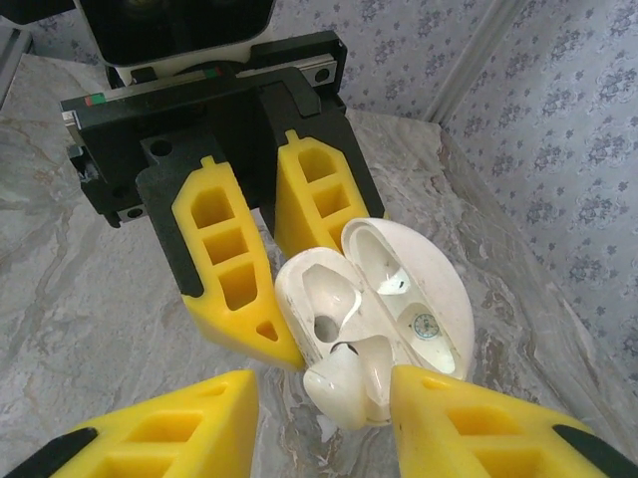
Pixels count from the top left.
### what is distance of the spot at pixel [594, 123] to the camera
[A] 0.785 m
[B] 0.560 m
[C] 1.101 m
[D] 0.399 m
B

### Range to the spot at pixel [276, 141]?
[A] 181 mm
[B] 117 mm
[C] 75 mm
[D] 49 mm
B

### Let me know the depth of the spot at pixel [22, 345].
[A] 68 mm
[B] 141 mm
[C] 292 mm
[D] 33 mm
C

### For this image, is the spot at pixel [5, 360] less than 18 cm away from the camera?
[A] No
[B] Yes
A

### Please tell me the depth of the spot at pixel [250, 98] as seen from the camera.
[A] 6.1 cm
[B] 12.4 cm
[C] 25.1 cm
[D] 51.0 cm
B

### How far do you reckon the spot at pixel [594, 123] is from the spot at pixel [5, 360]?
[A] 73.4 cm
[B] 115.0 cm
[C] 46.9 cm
A

